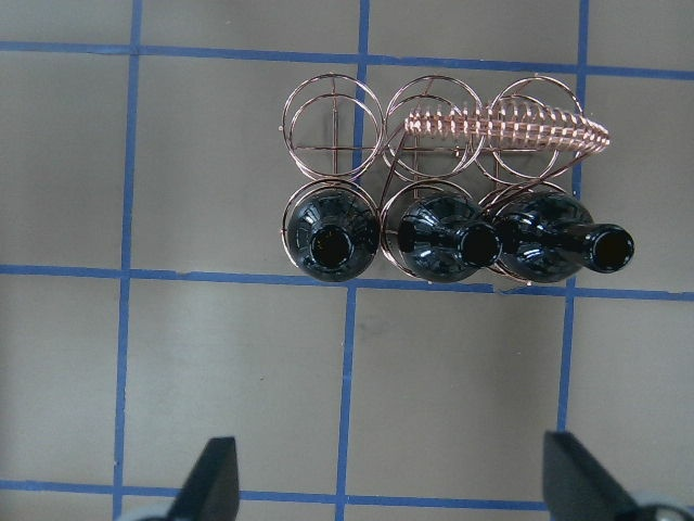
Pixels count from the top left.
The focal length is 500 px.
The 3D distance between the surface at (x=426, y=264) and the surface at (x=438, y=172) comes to 7.7 inches.
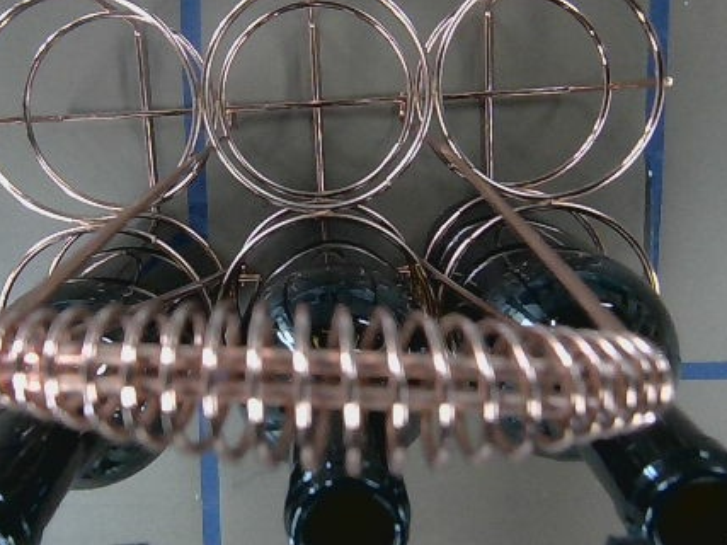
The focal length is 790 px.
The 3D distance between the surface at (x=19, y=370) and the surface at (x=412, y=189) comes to 12.9 inches.
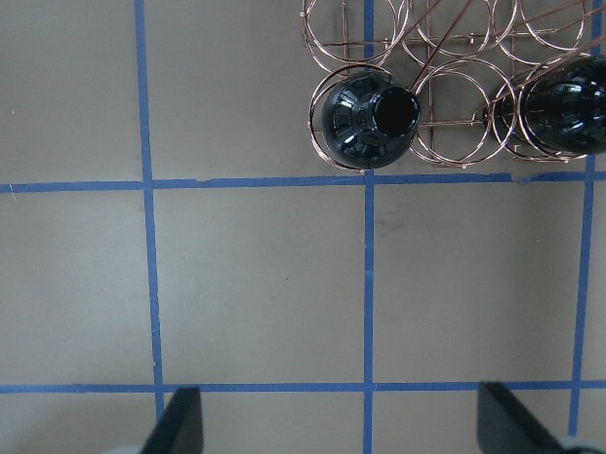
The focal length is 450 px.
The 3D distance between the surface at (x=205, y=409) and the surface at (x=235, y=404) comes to 1.4 inches.
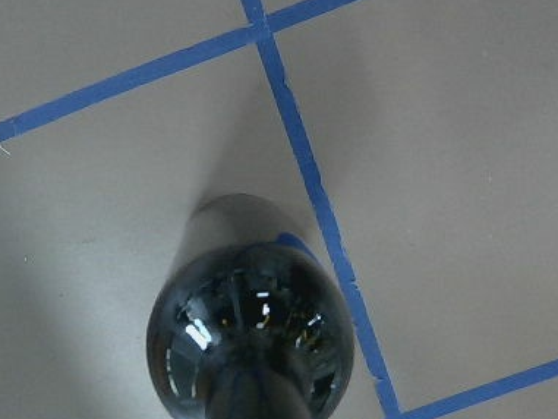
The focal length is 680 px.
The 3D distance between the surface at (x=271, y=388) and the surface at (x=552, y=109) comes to 10.7 inches.
